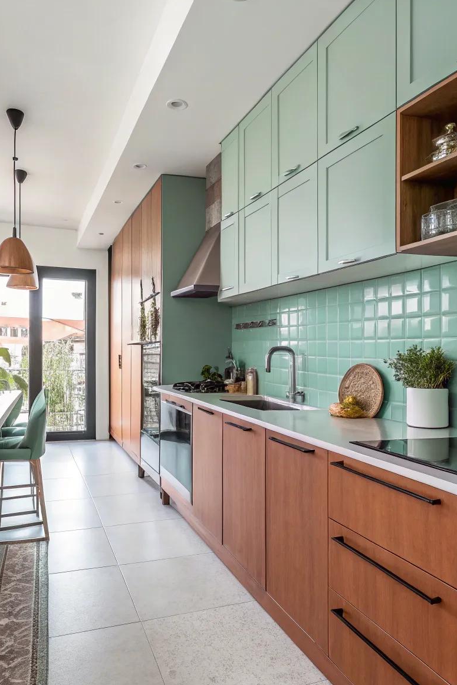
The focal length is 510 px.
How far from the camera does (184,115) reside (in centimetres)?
318

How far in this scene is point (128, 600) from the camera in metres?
2.34

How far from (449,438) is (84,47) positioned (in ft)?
9.12

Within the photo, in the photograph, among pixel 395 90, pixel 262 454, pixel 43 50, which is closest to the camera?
pixel 395 90

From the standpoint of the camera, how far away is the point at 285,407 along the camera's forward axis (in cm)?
315

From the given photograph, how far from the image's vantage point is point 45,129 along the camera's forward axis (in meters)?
3.87

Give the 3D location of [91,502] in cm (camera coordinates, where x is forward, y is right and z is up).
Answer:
(388, -108, -126)

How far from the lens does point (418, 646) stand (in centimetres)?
130

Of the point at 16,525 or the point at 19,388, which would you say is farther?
the point at 19,388

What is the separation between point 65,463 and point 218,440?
306 cm

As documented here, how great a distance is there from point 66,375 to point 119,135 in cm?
376

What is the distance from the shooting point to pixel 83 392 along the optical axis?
268 inches

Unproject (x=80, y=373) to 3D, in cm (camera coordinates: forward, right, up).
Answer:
(680, -202, -43)

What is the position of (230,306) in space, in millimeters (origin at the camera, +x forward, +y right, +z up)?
(4245, 15, 300)

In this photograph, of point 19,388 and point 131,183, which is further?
point 19,388

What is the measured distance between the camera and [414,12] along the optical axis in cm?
182

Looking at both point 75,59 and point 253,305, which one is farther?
point 253,305

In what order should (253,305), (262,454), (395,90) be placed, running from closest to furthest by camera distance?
(395,90) < (262,454) < (253,305)

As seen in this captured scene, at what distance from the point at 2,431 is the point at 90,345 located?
300 centimetres

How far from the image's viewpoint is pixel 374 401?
94.3 inches

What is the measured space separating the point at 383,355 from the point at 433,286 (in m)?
0.42

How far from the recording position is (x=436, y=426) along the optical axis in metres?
1.93

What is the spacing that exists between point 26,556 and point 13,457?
0.59 meters
